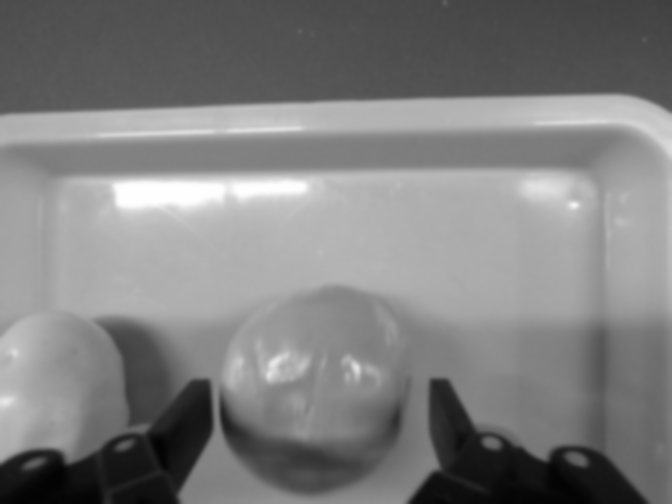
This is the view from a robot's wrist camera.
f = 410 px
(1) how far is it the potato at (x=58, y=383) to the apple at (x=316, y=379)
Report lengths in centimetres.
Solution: 10.5 cm
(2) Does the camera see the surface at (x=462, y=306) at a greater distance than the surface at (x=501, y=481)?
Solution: yes
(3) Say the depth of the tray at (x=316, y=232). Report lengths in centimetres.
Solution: 19.9 cm
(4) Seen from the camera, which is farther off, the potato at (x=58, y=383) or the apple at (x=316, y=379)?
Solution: the potato
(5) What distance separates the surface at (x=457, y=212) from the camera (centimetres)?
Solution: 19.3 cm
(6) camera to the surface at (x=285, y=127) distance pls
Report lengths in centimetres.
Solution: 17.4 cm
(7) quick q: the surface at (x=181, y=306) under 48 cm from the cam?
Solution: yes
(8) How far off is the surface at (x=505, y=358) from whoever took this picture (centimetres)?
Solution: 19.1 cm
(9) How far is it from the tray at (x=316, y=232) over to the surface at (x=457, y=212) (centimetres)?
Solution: 6.8 cm
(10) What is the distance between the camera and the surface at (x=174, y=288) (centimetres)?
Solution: 20.5 cm
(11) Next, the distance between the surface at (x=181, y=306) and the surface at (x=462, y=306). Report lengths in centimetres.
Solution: 13.9 cm
